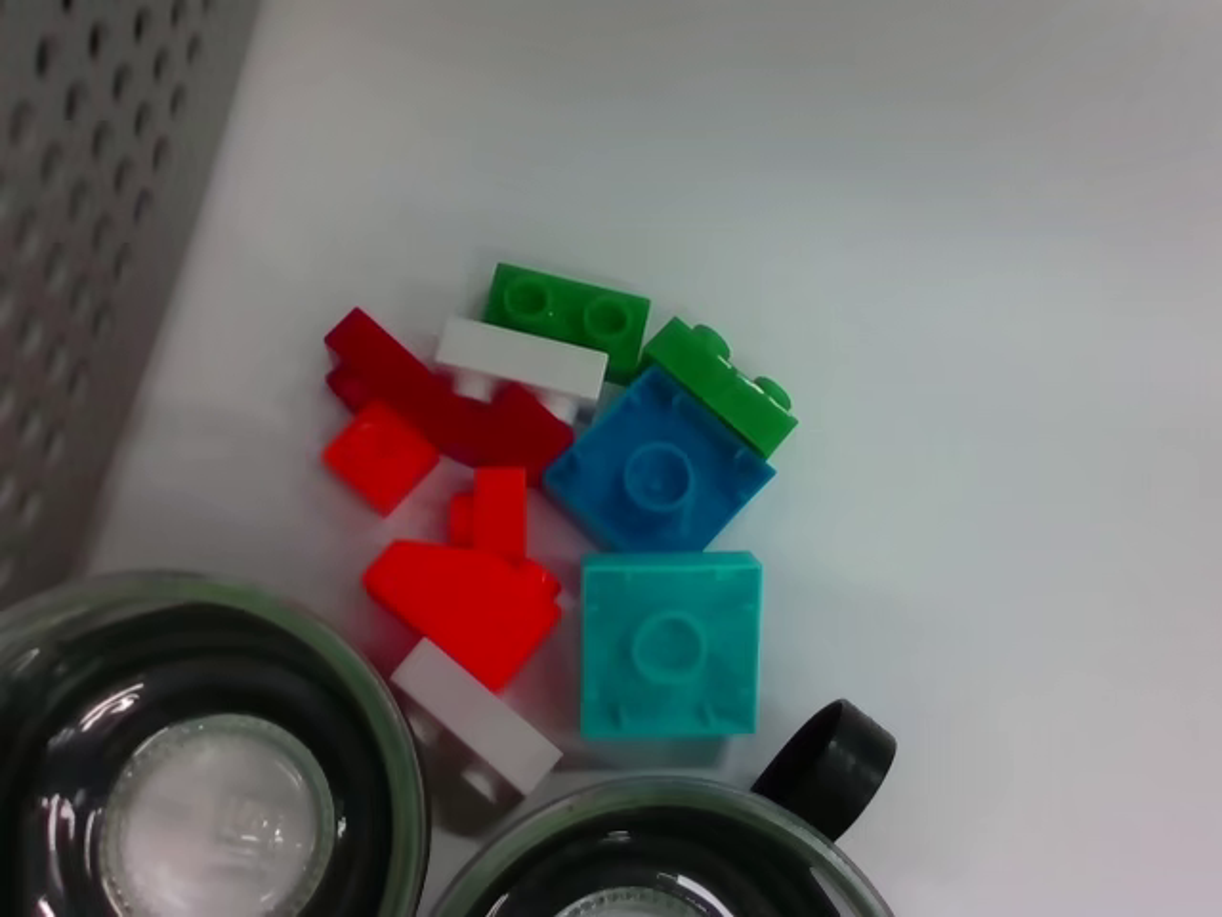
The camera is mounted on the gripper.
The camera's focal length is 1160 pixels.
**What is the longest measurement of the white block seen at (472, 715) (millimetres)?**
31 mm

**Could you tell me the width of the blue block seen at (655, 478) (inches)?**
1.3 in

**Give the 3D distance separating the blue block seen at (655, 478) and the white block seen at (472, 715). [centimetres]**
5.6 cm

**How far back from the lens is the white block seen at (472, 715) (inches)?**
7.9 in

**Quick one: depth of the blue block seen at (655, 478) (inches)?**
8.7 in

